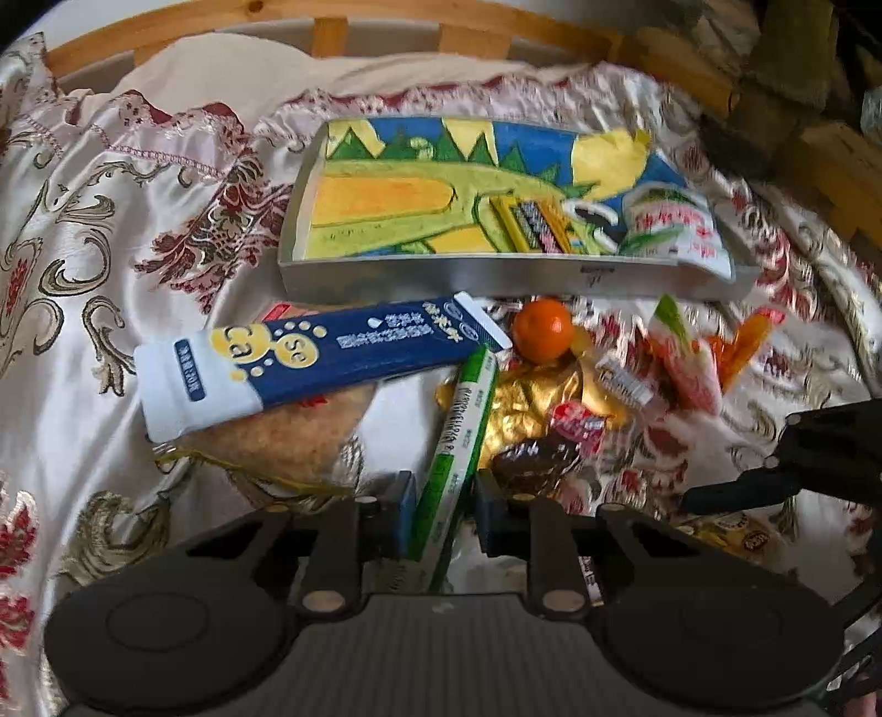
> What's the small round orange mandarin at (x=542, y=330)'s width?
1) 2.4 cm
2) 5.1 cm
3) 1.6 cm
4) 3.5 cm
4
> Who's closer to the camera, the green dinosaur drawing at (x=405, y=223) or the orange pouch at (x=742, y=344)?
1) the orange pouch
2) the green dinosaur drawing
1
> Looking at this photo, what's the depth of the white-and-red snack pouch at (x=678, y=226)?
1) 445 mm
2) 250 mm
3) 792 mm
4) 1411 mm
2
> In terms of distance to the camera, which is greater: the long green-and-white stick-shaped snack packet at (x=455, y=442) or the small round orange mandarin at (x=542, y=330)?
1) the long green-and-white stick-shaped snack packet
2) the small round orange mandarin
2
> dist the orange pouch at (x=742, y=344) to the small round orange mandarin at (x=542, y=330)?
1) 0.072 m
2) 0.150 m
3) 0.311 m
2
